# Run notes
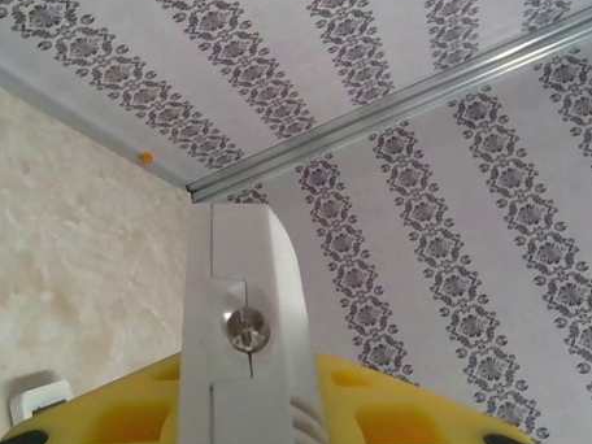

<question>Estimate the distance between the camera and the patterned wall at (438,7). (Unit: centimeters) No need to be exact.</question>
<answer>about 67cm</answer>
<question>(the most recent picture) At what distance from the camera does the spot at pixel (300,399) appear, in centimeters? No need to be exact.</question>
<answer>about 6cm</answer>
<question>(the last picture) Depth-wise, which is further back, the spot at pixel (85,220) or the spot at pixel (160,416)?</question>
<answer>the spot at pixel (85,220)</answer>
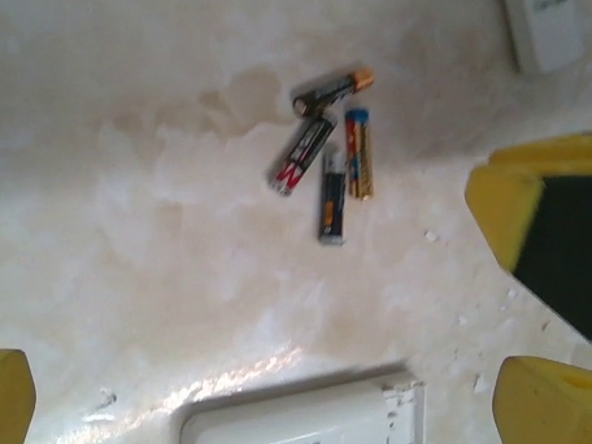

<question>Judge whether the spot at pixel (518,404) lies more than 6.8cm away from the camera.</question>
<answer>yes</answer>
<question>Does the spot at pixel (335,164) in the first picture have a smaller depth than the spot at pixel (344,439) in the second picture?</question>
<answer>no</answer>
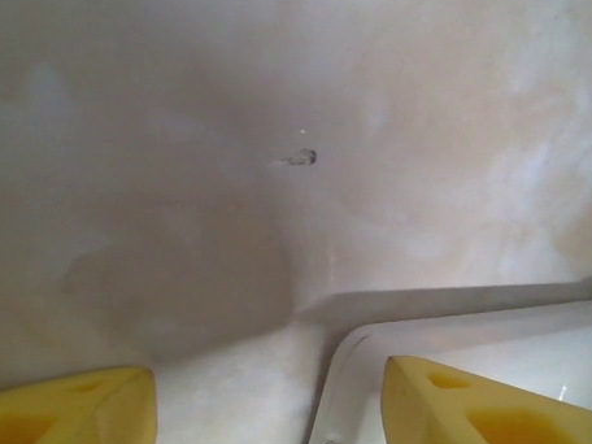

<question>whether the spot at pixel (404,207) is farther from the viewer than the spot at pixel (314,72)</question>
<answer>yes</answer>
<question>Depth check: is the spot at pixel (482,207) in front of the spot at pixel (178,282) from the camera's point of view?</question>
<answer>no</answer>
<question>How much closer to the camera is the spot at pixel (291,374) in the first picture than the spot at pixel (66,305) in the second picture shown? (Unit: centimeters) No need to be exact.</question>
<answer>11cm</answer>
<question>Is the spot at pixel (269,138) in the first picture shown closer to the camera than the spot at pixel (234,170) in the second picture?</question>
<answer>no</answer>
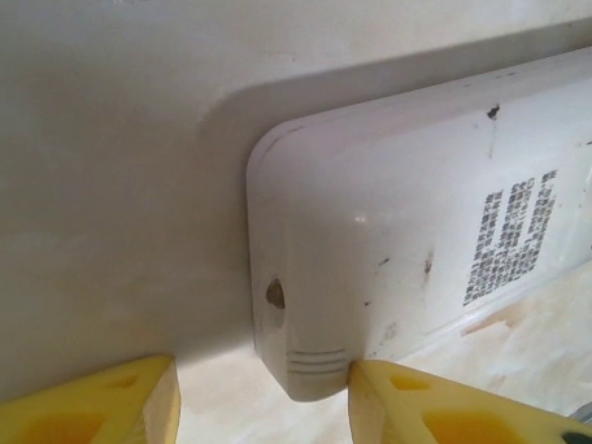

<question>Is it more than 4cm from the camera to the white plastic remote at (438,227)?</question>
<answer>yes</answer>
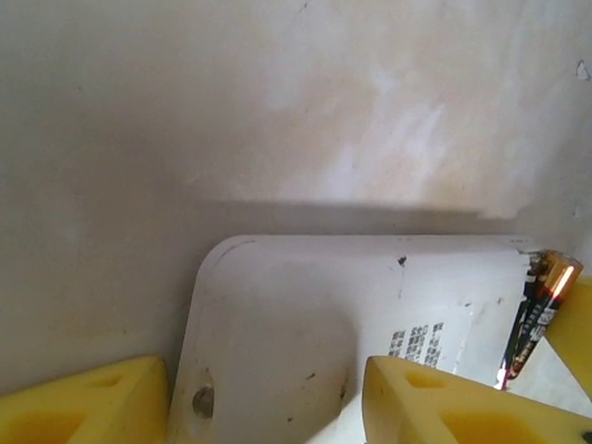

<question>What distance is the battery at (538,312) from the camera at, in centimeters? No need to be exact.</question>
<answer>about 15cm</answer>
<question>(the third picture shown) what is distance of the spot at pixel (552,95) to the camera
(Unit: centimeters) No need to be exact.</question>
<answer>about 12cm</answer>
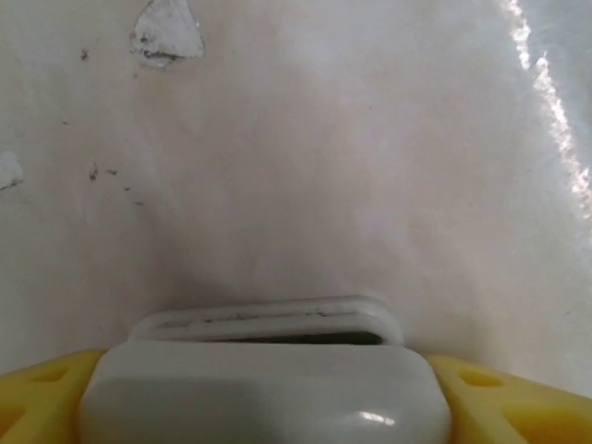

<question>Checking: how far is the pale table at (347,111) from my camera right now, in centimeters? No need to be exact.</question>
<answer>about 9cm</answer>
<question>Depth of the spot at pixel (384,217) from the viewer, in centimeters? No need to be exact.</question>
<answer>about 9cm</answer>
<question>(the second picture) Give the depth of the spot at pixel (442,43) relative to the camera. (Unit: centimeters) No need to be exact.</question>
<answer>about 28cm</answer>
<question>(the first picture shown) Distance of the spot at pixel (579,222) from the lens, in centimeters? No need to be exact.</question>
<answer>about 73cm</answer>
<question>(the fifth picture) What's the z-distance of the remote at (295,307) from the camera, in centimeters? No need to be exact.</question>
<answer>about 8cm</answer>
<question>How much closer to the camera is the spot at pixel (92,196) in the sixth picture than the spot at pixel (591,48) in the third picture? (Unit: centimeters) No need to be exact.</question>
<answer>3cm</answer>
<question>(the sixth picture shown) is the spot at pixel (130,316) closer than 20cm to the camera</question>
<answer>yes</answer>
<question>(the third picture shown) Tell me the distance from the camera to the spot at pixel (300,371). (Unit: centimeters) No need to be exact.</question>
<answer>about 11cm</answer>
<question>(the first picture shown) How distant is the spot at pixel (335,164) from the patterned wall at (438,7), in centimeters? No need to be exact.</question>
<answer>about 29cm</answer>
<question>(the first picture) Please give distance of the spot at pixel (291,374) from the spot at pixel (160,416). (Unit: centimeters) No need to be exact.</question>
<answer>about 2cm</answer>
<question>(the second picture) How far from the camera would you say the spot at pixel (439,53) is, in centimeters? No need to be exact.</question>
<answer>about 28cm</answer>
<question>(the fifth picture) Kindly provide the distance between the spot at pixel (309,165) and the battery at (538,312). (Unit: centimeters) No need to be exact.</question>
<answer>about 9cm</answer>
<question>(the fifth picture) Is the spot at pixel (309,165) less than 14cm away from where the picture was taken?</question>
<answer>yes</answer>
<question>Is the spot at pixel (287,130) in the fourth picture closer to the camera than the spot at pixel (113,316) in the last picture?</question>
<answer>yes</answer>
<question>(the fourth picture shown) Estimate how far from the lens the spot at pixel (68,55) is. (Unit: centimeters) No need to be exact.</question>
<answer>about 6cm</answer>
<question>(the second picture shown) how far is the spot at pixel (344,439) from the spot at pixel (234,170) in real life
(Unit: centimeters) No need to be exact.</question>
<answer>about 13cm</answer>
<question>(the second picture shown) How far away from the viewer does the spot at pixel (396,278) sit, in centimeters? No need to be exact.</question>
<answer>about 27cm</answer>
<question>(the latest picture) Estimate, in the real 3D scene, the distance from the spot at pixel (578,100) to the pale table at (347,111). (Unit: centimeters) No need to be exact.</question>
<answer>about 4cm</answer>
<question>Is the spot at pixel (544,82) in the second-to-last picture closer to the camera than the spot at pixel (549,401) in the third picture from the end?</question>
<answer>yes</answer>
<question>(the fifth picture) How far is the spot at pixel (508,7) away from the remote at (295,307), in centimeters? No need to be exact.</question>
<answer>about 10cm</answer>
